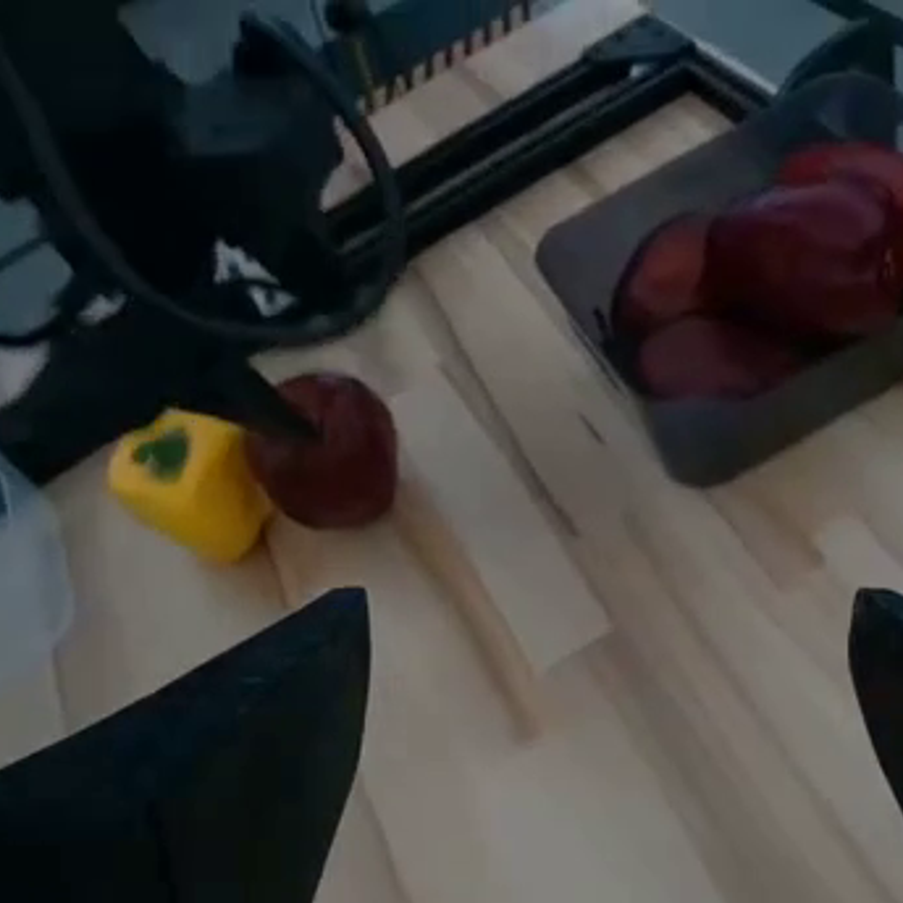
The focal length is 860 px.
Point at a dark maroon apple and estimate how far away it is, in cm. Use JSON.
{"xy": [804, 266], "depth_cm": 35.7}
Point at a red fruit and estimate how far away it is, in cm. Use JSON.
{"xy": [332, 473], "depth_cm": 40.7}
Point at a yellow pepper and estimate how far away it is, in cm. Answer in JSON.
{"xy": [179, 471], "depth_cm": 42.7}
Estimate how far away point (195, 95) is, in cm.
29.1
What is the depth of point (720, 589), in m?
0.388
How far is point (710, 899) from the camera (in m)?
0.322
